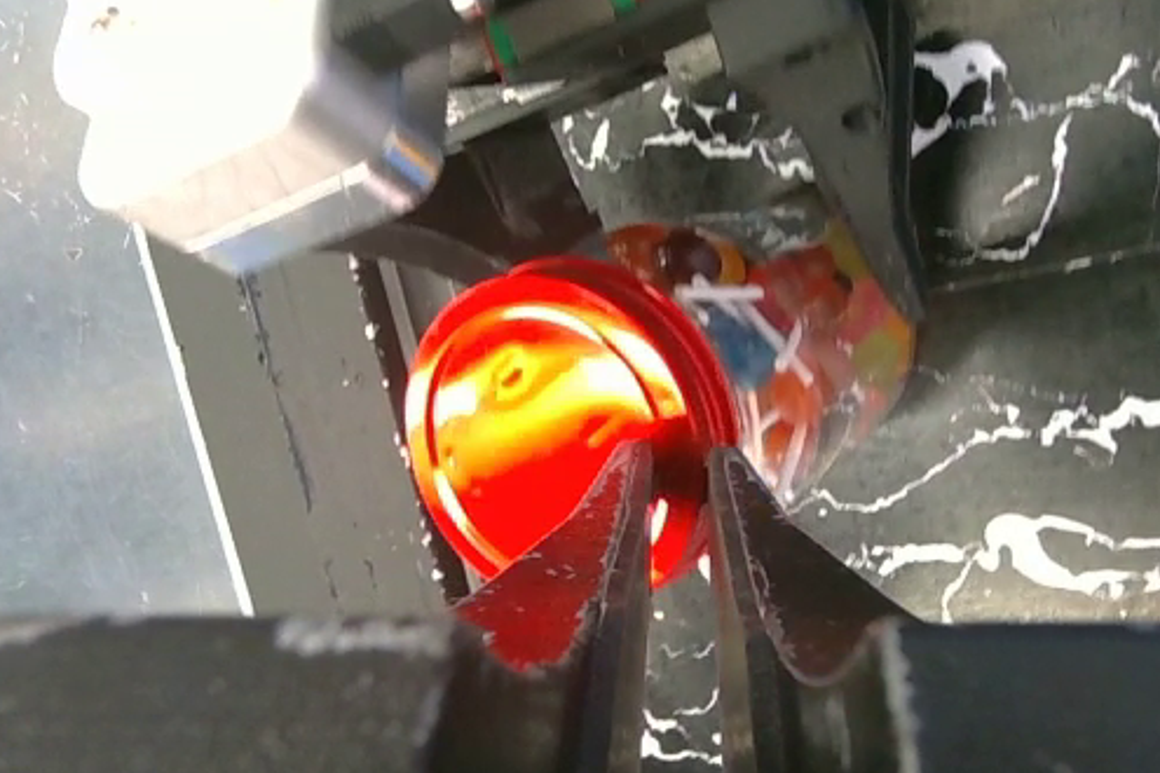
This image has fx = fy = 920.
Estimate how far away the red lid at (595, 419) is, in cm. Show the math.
True size ≈ 6.3 cm
Opposite edges: (405, 409), (738, 428)
Size in the image = √((738 − 405)² + (428 − 409)²) = 334 px
Depth = focal length × true size / size in the image = 920 × 6.3 / 334 = 17.4 cm
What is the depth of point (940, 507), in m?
0.27
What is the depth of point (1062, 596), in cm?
25.6
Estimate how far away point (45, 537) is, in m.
0.50
